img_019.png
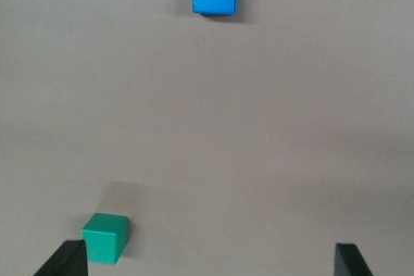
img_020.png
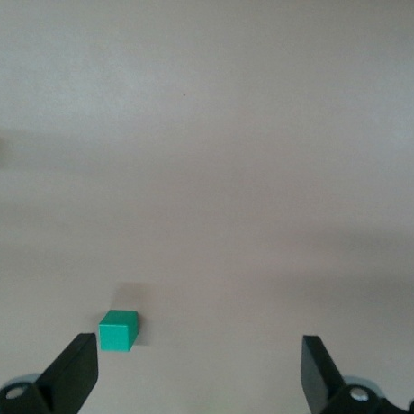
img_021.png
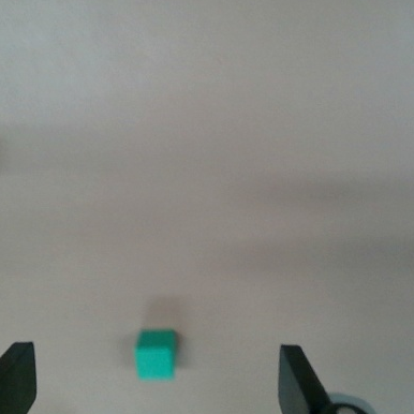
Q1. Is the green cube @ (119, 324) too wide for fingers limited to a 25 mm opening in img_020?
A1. Yes

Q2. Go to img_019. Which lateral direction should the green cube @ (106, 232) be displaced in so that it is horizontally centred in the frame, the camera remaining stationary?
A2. Right

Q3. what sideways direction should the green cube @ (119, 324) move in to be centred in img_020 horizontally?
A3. Right

